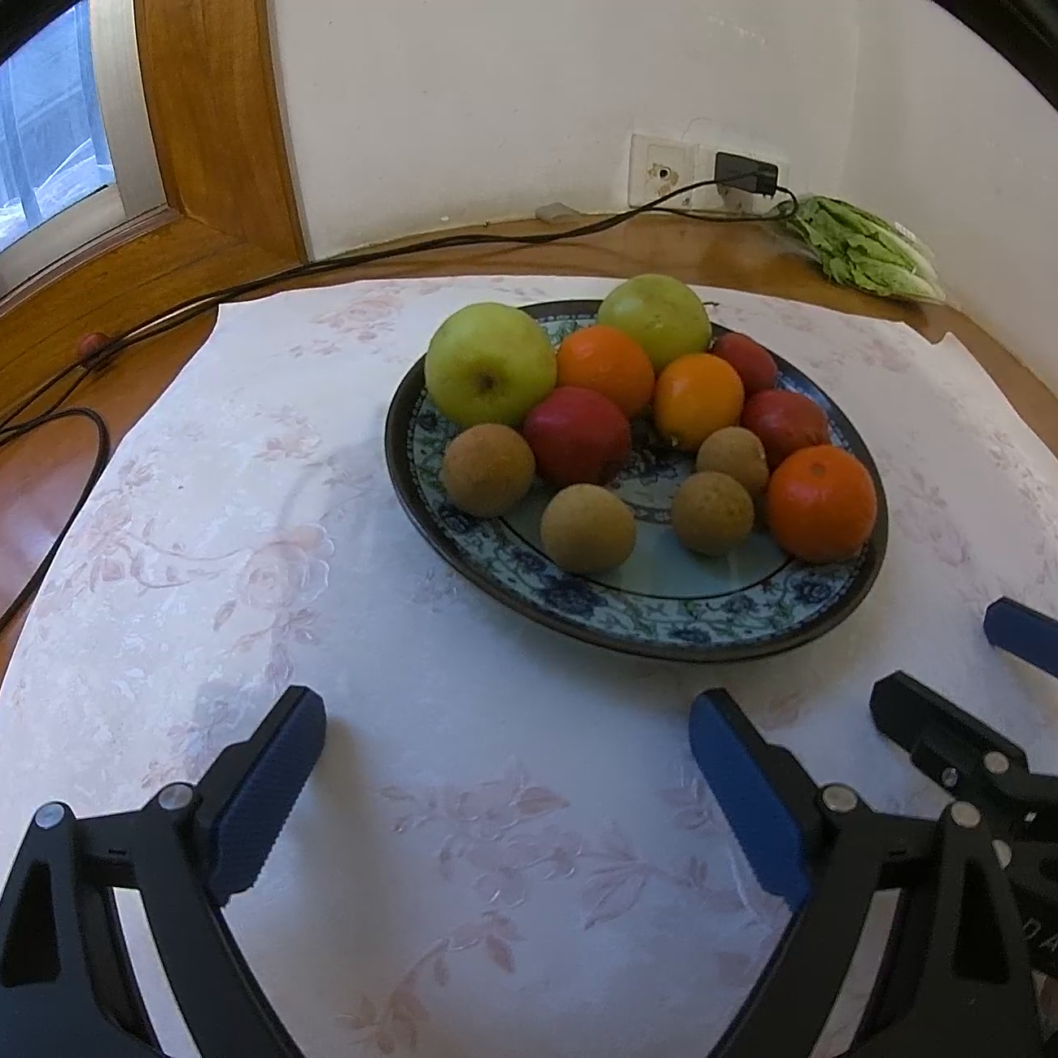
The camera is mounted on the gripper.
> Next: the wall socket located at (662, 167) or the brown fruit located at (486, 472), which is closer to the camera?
The brown fruit.
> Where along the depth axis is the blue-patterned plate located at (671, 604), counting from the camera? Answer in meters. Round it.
0.13 m.
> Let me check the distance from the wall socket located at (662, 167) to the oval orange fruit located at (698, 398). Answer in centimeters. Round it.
45 cm.
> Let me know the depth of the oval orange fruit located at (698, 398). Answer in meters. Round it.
0.15 m.
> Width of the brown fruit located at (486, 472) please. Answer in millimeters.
25 mm.
